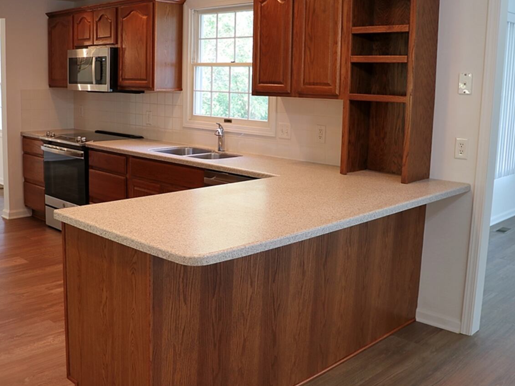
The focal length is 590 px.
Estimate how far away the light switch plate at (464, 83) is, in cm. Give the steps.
Opposite edges: (465, 72), (464, 94)
Real span ≈ 12.4 cm
Span in pixels = sqrt((465 - 464)^2 + (94 - 72)^2) = 22 px
Distance = focal length * real span / span in pixels = 590 * 12.4 / 22 = 332.5 cm
